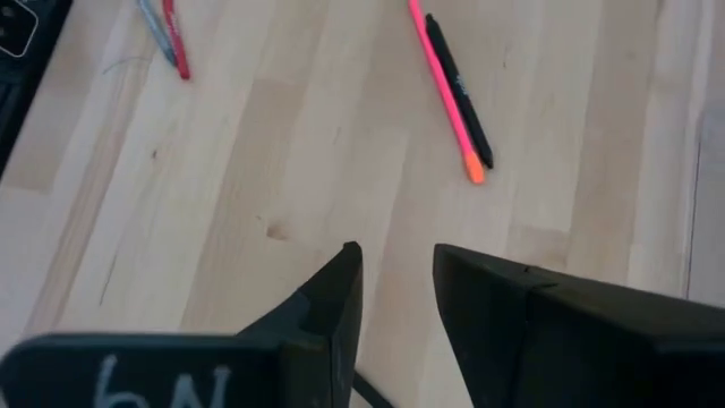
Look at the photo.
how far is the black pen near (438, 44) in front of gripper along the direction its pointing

25.0 cm

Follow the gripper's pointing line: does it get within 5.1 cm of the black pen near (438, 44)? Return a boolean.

False

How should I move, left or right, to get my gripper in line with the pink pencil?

Right

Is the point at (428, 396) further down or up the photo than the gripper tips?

Down

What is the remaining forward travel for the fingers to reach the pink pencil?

19.3 cm

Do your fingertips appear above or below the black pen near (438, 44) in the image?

Below

